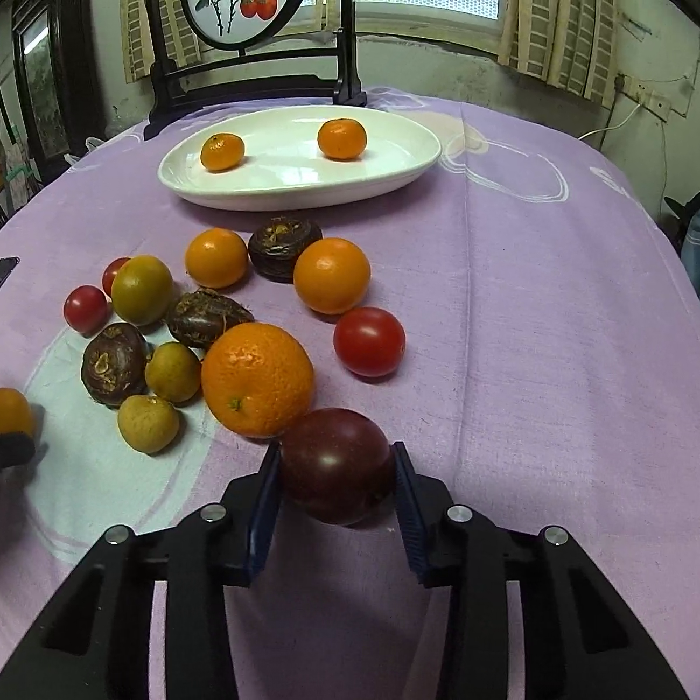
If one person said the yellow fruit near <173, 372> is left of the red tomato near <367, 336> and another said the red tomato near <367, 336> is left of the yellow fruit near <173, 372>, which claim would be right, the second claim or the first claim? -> the first claim
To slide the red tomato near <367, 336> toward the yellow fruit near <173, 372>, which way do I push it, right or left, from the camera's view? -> left
